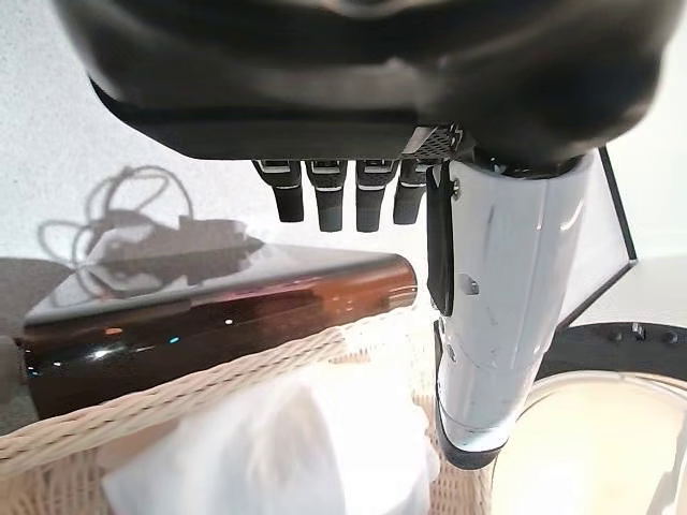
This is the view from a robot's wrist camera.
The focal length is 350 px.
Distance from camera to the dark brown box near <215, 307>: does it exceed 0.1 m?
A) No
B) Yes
B
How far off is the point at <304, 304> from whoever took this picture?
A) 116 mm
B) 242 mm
B
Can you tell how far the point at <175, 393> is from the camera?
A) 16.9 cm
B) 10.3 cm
A
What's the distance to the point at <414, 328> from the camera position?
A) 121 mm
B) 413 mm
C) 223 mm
C
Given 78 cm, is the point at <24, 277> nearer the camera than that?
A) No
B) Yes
B
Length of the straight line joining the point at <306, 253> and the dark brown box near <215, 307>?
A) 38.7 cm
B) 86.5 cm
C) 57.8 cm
A
